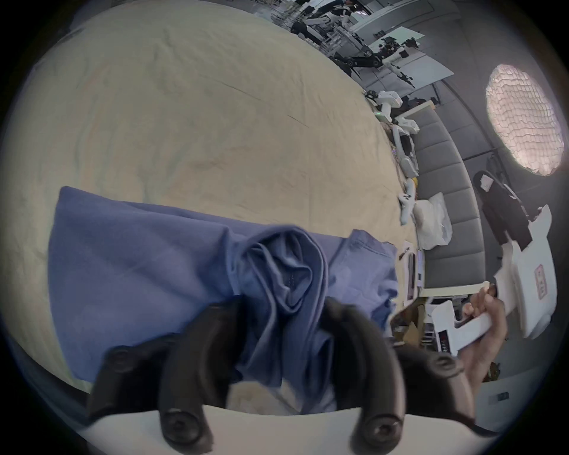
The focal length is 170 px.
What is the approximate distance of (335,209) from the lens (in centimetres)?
23.9

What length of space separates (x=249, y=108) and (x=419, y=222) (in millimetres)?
809

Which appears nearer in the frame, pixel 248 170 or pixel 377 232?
pixel 248 170

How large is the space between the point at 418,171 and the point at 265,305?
3.597ft

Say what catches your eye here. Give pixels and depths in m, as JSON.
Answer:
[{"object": "blue shirt", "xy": [148, 270], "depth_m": 0.087}, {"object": "bed", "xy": [215, 107], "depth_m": 0.149}]

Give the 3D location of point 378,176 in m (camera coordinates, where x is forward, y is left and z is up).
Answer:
(0.396, -0.253, 0.138)

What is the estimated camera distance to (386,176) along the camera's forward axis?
17.57 inches

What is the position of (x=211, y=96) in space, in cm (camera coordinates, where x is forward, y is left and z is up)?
(14.7, 8.8, 15.8)

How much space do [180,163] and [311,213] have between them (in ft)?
0.50

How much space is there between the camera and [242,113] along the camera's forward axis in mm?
170

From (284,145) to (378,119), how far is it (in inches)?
31.86

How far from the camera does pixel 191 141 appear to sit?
13.0 centimetres

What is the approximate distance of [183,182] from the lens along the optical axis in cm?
12.2

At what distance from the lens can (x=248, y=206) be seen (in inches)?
6.15

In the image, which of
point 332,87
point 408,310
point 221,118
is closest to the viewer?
point 221,118

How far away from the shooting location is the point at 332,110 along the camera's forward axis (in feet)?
1.06

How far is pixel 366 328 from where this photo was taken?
6.2 cm

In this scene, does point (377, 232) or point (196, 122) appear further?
point (377, 232)
